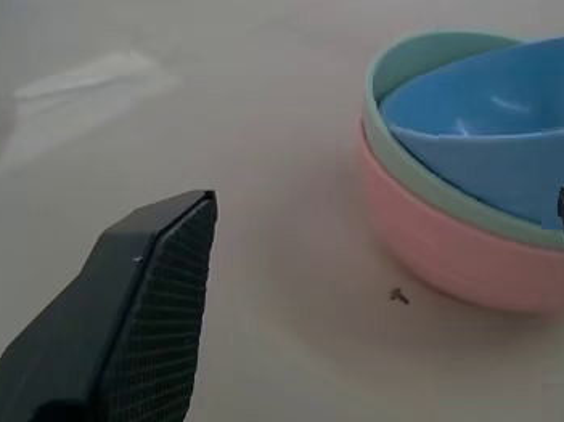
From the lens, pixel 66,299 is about 7.3 centimeters away.
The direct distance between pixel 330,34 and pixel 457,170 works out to 29.2 centimeters.
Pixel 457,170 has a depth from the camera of 20.7 centimeters.
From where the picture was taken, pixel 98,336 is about 6.6 centimeters away.
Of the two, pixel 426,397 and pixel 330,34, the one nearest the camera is pixel 426,397.
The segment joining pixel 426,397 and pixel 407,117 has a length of 11.5 centimeters.
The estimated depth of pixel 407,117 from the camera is 26.8 centimeters.
